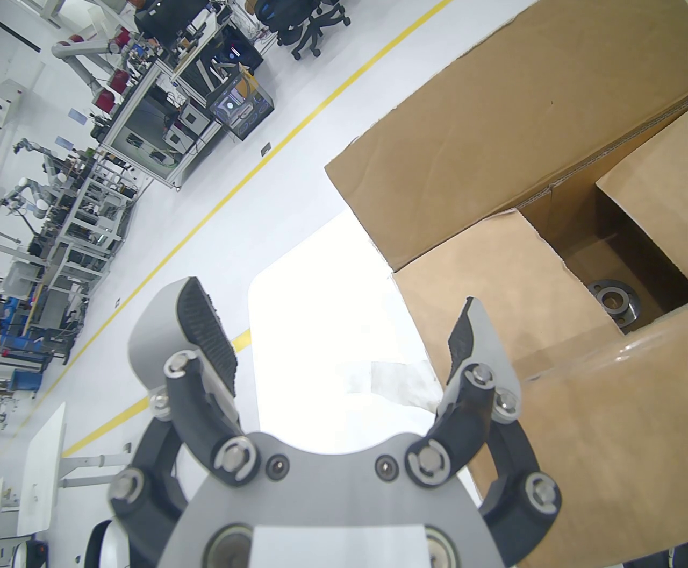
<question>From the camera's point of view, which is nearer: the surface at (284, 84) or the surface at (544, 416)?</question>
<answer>It looks like the surface at (544, 416) is nearer.</answer>
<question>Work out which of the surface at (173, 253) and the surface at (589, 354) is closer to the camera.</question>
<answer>Looks like the surface at (589, 354).</answer>
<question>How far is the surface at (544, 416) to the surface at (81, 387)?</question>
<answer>~4.36 m</answer>
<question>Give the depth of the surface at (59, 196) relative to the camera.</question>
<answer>The surface at (59, 196) sits about 3.49 m away.</answer>
